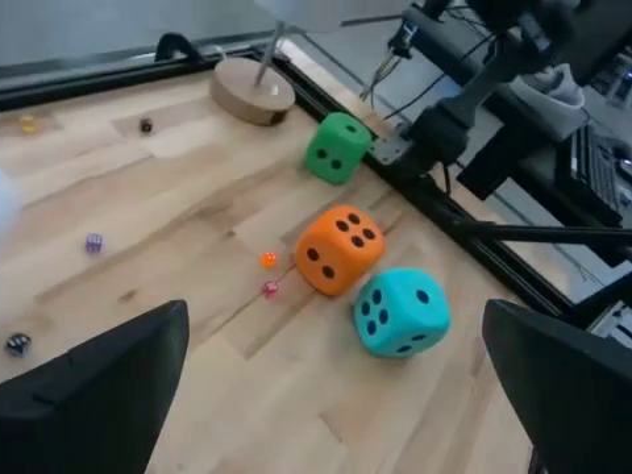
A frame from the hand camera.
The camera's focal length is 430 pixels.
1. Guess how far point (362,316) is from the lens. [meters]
0.509
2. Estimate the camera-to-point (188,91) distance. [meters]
0.662
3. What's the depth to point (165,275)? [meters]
0.444
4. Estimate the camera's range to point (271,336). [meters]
0.458
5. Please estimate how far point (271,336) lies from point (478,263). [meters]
0.420
